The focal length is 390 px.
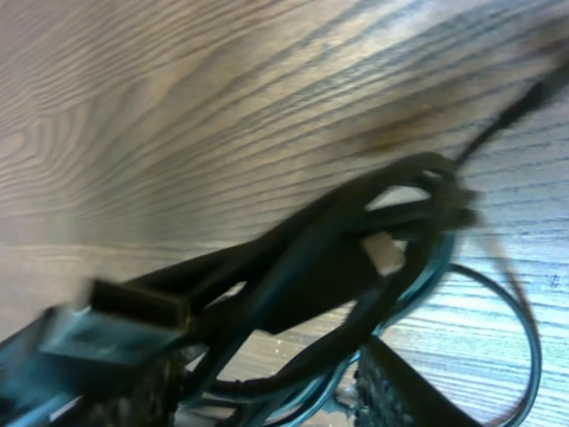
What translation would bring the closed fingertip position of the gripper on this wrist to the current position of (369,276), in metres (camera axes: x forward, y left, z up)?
(0.030, -0.029, 0.014)

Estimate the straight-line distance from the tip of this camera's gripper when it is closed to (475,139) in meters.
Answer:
0.126

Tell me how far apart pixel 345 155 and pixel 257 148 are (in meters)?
0.054

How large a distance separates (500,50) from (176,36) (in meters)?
0.168

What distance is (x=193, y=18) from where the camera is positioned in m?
0.210

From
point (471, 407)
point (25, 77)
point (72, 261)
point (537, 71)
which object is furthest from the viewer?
point (72, 261)

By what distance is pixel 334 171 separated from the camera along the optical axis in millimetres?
204

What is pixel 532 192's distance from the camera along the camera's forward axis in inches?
6.35

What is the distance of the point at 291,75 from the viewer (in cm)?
19.4

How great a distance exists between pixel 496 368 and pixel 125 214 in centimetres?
28.7

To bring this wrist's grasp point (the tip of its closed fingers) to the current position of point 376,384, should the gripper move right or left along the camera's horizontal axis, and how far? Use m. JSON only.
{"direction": "right", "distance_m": 0.021}

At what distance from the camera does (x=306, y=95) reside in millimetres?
195

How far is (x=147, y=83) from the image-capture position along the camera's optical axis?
0.248m

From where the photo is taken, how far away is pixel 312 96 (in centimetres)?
19.3

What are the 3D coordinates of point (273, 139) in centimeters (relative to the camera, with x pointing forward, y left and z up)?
(21.6, 0.6, 4.2)

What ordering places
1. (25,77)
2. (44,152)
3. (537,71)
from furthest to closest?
(44,152)
(25,77)
(537,71)

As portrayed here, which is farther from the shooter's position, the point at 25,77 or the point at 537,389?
the point at 25,77

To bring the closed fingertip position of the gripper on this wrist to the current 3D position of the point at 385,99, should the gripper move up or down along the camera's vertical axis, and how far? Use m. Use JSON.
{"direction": "up", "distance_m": 0.086}

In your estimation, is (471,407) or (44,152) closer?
(471,407)

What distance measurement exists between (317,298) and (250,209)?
13.0 cm

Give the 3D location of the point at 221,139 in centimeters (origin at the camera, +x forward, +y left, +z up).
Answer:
(23.5, 3.9, 4.6)

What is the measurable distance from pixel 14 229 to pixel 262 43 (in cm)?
43.7

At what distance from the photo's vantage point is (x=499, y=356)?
0.657ft

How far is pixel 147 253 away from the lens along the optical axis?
1.087ft

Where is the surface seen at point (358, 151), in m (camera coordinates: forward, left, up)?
(0.193, -0.037, 0.031)

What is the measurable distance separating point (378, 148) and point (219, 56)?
102mm

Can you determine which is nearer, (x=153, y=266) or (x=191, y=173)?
(x=191, y=173)
